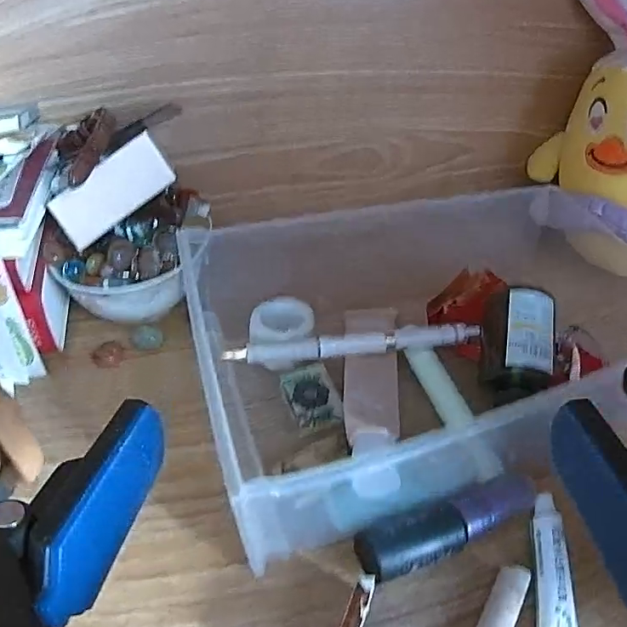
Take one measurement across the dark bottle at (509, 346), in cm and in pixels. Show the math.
True size ≈ 3.8 cm
Edges: (481, 346), (554, 346)
Size in pixels = 554 - 481 = 73 px
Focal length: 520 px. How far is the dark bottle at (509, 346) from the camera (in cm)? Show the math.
Distance = focal length × true size / size in pixels = 520 × 3.8 / 73 = 27.1 cm
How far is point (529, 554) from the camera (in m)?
0.209
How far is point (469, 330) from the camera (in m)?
0.291
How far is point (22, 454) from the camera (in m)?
0.166
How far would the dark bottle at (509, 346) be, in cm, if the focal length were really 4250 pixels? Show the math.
Distance = focal length × true size / size in pixels = 4250 × 3.8 / 73 = 221.2 cm
